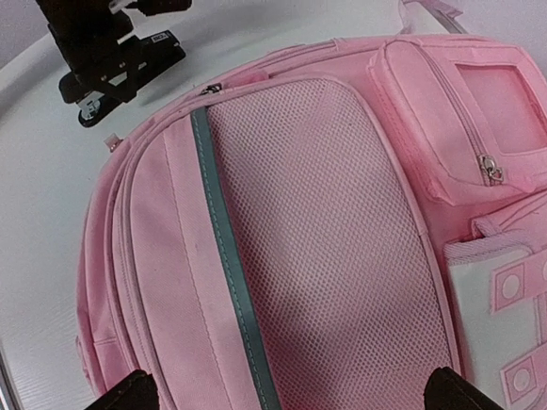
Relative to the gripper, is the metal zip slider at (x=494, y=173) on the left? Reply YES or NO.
NO.
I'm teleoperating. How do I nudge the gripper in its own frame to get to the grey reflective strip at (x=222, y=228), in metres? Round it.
Left by 0.04 meters, then up by 0.02 meters, then forward by 0.07 meters.
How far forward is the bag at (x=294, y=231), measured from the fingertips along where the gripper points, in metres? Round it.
0.08 meters.
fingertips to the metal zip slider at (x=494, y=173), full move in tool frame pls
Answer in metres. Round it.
Right by 0.11 meters, then up by 0.05 meters, then forward by 0.09 meters.
